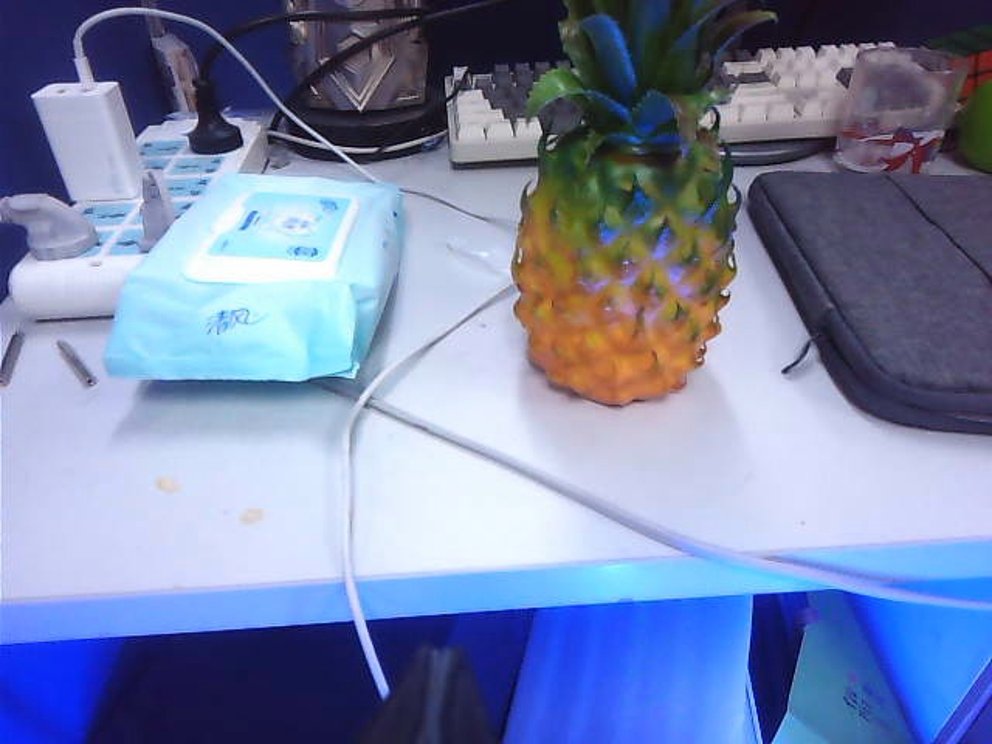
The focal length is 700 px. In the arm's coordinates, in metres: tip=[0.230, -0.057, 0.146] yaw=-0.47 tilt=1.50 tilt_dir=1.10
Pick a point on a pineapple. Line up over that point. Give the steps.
Pineapple: pixel (625, 244)
Spot straight below the gripper: below the image
Gap right in the image ≈ 0.053 m
Gap up in the image ≈ 0.207 m
Image right, in the arm's axes = (cos(yaw), sin(yaw)) = (cos(-0.47), sin(-0.47)) = (0.892, -0.453)
Image up, in the arm's axes = (-sin(yaw), cos(yaw)) = (0.453, 0.892)
Move = gap right · image right + gap up · image up = 0.053 · (0.892, -0.453) + 0.207 · (0.453, 0.892) = (0.141, 0.161) m
Goal = tip + move = (0.230, -0.057) + (0.141, 0.161) = (0.371, 0.104) m
Length of the move = √(0.141² + 0.161²) = 0.214 m
Lined up to begin with (within 0.02 m)? 0.214 ≥ 0.02, so no
